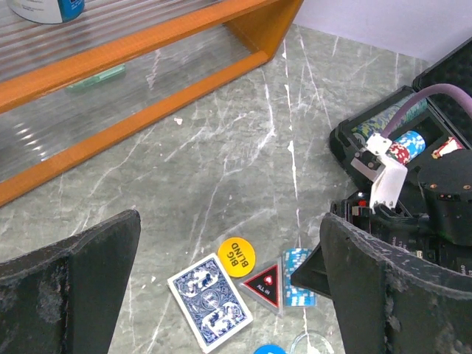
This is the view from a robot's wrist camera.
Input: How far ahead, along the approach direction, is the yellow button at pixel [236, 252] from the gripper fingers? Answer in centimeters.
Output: approximately 10.3 centimeters
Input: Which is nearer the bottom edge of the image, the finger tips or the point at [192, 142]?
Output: the finger tips
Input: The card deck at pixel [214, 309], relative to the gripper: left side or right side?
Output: left
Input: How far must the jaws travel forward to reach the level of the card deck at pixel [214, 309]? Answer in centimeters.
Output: approximately 3.2 centimeters
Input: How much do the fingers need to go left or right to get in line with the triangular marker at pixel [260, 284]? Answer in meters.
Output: 0.030 meters right
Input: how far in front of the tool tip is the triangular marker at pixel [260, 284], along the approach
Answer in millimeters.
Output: approximately 68 millimeters
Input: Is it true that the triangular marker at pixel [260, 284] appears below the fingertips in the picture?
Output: yes
